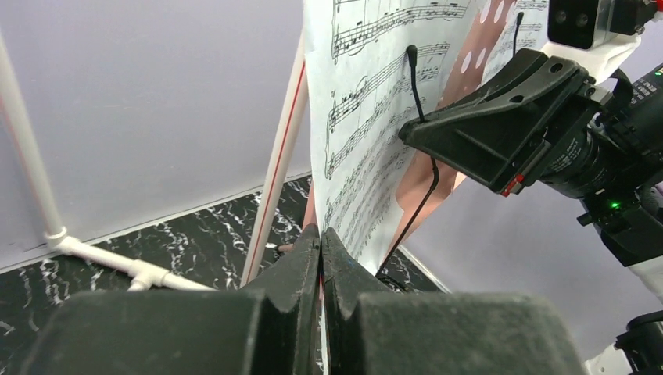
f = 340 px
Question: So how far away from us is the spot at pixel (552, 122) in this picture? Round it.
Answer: Somewhere near 0.24 meters.

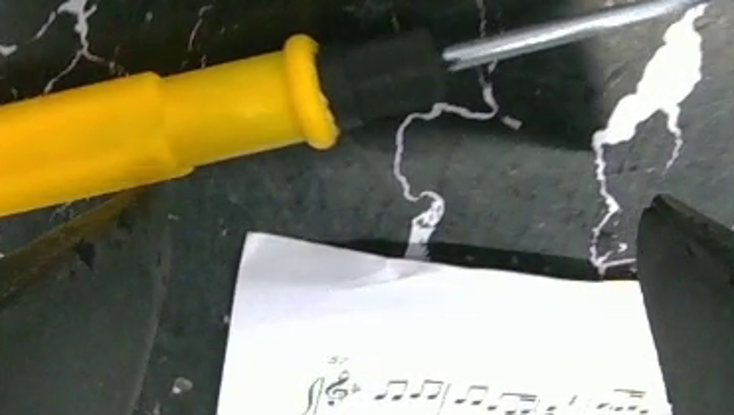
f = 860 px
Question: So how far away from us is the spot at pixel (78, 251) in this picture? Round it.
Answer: Somewhere near 0.12 meters.

